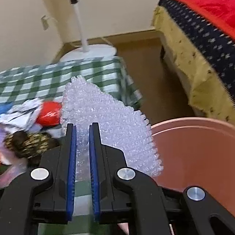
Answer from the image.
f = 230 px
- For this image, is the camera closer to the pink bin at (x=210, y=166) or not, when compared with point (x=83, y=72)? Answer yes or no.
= yes
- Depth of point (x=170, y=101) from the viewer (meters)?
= 1.040
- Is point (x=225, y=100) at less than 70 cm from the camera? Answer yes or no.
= yes
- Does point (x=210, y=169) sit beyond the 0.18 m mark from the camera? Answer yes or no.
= yes
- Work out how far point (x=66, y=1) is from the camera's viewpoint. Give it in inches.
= 56.5
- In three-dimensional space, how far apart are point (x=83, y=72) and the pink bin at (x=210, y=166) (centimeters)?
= 39.6
